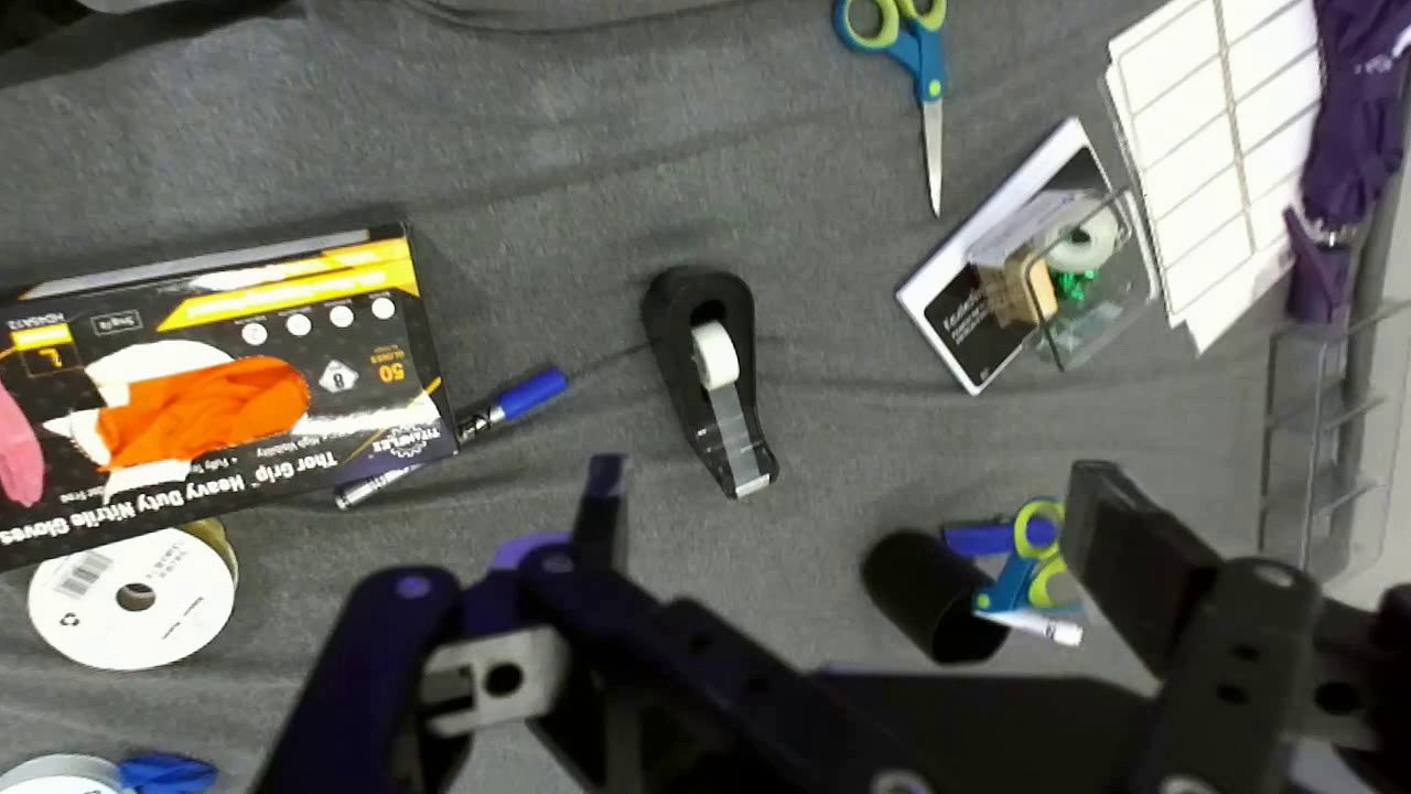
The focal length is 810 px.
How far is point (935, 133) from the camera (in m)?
0.585
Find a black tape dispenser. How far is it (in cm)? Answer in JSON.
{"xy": [698, 304], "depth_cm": 50.5}
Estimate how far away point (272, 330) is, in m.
0.421
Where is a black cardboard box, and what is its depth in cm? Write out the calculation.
Location: (223, 376)
Edges: (170, 262), (231, 511)
Span in the image = √((231 - 170)² + (511 - 262)²) = 256 px
Actual span ≈ 13.5 cm
Distance = focal length × actual span / span in the image = 810 × 13.5 / 256 = 42.7 cm
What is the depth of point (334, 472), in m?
0.459
